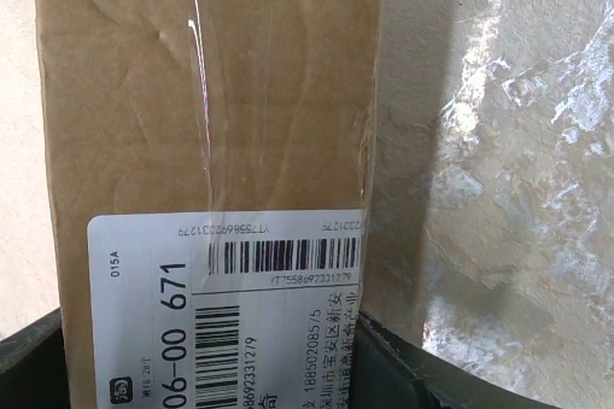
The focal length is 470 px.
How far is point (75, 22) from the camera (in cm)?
9.4
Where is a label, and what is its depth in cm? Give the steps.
Pixel: (226, 309)
Edges: (95, 365), (352, 353)
Span in pixels = √((352 - 95)² + (365 - 353)²) = 257 px
Actual span ≈ 6.3 cm
Depth = focal length × actual span / span in pixels = 470 × 6.3 / 257 = 11.5 cm
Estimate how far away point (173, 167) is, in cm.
10.3
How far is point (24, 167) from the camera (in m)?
0.267
